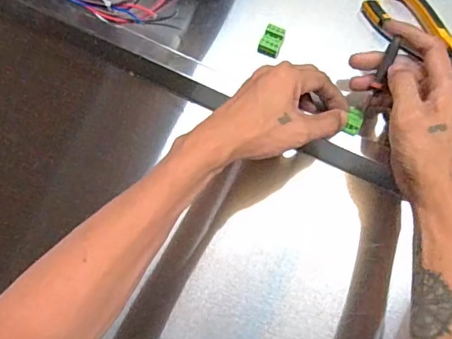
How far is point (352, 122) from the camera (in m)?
0.456
